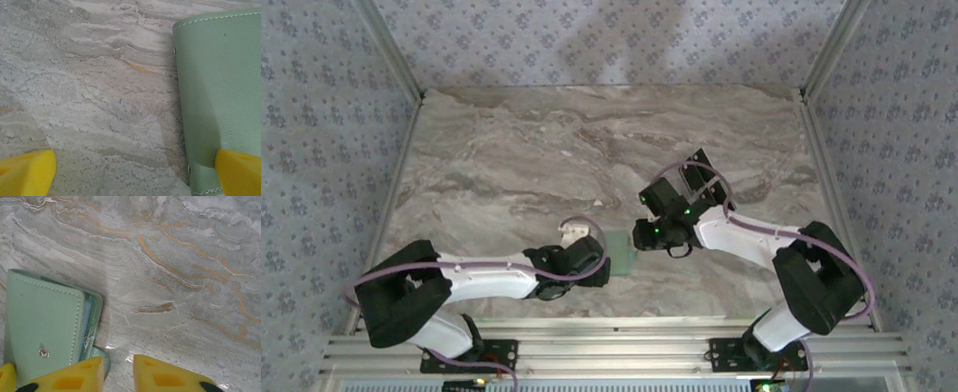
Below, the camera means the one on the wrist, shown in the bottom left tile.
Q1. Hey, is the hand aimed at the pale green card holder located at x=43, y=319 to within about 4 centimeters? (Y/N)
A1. N

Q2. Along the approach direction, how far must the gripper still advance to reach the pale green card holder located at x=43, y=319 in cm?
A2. 3.5

